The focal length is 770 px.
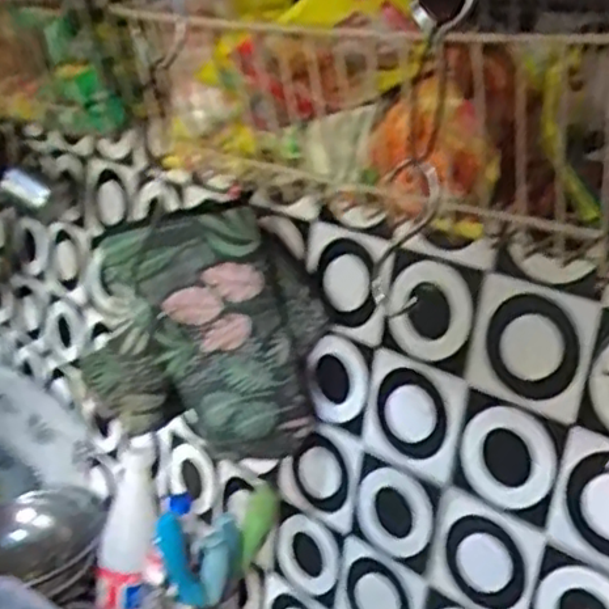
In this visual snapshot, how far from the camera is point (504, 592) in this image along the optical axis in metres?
0.65

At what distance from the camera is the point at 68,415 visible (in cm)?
117.5

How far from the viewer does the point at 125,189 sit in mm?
1056

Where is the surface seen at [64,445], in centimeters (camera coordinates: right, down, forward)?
(-37.0, 22.0, 121.3)

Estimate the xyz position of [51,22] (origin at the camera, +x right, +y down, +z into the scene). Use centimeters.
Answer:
(-24.3, -27.1, 78.6)

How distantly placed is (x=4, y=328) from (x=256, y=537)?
0.66m

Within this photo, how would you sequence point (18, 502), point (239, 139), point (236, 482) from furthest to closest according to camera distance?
point (18, 502), point (236, 482), point (239, 139)

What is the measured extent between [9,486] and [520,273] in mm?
1025

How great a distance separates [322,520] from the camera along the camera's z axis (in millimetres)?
808

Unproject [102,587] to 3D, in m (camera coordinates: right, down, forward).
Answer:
(-0.260, 0.366, 0.998)

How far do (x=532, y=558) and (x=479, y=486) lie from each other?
74mm

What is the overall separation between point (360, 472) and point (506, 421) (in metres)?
0.19

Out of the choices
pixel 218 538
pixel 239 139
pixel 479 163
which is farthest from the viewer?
pixel 218 538

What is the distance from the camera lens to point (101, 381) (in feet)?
2.51

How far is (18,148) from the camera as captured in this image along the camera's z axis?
1.19 m

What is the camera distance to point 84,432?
3.720 ft

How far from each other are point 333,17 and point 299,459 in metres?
0.46

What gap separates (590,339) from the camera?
22.57 inches

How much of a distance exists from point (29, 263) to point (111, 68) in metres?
0.54

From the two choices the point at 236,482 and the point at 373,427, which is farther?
the point at 236,482

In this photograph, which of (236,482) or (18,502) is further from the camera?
(18,502)

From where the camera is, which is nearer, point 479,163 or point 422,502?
point 479,163

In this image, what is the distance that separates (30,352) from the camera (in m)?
1.25
